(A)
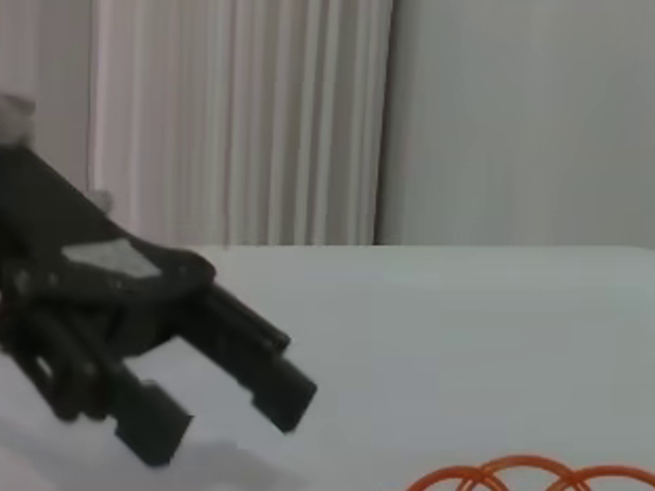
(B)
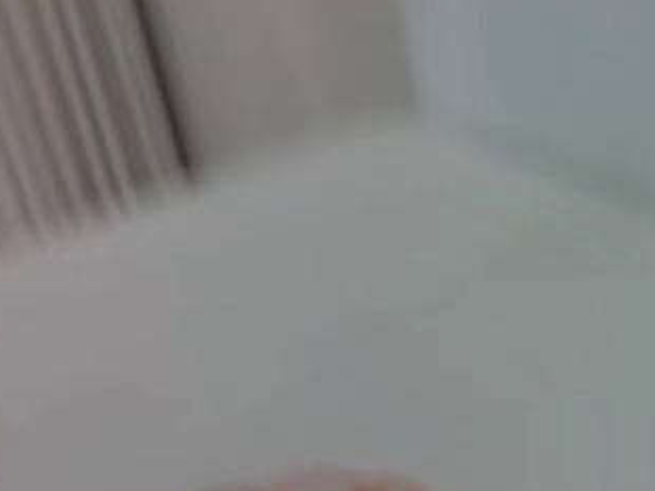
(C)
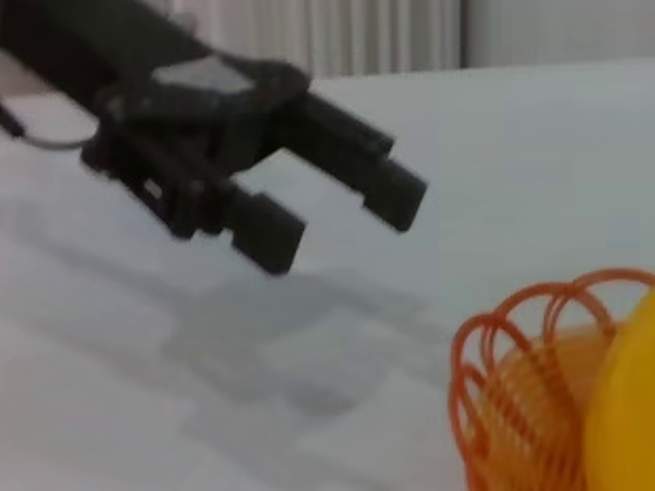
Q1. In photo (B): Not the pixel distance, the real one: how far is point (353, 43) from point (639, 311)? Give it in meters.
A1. 0.755

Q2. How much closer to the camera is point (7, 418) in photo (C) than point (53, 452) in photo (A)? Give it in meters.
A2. 0.091

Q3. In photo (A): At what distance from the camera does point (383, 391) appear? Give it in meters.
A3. 0.582

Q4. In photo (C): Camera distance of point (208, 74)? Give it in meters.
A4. 0.397

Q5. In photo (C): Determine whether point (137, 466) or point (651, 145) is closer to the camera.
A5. point (137, 466)

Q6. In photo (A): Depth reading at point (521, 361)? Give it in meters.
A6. 0.633

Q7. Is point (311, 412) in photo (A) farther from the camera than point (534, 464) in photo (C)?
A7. yes

